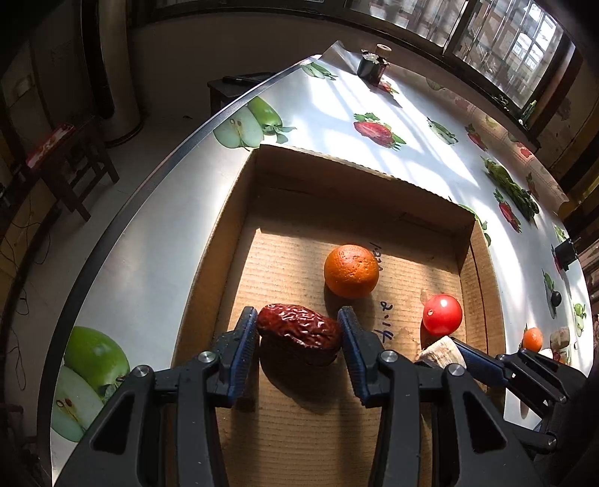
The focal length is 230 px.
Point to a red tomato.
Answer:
(442, 314)

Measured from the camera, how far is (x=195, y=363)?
0.07 metres

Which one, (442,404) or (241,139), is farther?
(241,139)

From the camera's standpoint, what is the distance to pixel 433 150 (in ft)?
0.91

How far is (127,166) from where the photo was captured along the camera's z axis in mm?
1081

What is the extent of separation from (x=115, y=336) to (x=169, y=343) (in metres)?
0.04

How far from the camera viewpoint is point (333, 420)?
105 mm

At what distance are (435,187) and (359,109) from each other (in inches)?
6.42

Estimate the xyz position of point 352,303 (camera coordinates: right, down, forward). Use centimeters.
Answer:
(3.4, 3.2, 14.2)

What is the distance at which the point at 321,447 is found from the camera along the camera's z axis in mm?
96

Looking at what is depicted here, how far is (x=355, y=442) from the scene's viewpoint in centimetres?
9.9

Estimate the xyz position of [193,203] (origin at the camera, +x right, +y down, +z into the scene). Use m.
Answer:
(-0.072, -0.033, 0.143)

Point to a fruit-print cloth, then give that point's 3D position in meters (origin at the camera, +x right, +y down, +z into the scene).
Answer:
[337,101], at (0.058, -0.225, 0.288)

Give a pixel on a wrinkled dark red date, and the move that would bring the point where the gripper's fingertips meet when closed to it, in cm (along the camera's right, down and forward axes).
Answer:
(300, 332), offset (0.1, 0.2, -2.8)

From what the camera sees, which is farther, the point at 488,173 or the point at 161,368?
the point at 488,173

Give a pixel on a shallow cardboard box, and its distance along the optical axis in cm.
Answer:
(359, 169), 15.3 cm

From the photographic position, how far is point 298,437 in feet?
0.32

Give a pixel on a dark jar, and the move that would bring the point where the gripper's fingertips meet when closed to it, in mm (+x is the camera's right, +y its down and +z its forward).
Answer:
[371, 64], offset (152, -429, 215)

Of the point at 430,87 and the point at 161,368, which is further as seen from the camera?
the point at 430,87

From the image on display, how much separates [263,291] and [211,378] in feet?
0.23

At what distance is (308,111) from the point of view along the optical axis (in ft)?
0.82

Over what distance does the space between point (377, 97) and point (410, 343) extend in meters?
0.41
